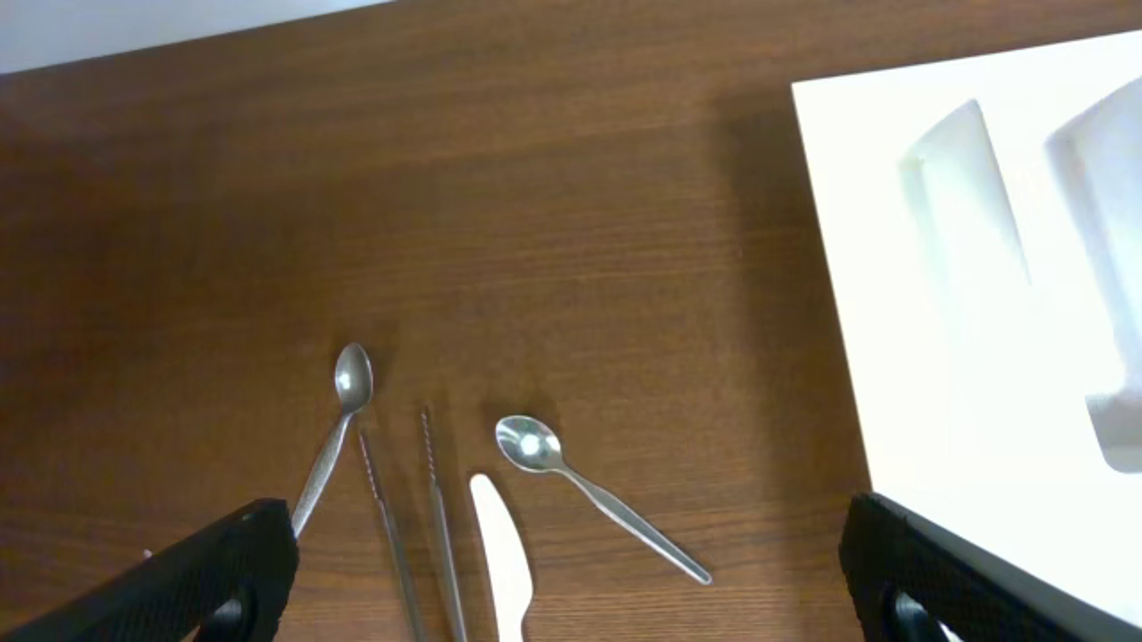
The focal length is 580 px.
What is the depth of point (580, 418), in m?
0.34
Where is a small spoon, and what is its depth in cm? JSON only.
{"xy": [525, 437], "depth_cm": 33.1}
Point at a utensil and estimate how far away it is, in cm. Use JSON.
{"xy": [505, 555], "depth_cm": 32.3}
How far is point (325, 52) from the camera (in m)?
0.45
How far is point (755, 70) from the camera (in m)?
0.38
